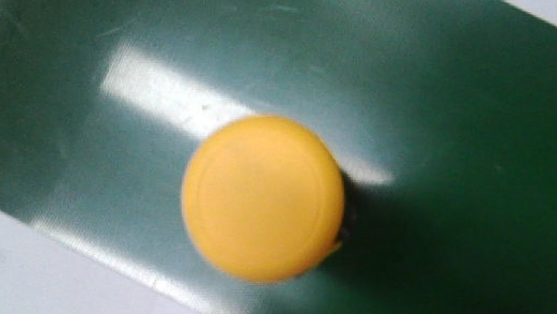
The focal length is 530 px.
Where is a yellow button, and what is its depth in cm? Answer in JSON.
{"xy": [263, 191], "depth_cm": 10.9}
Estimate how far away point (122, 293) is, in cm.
26.7
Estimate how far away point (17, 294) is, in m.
0.268
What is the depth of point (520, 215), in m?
0.191
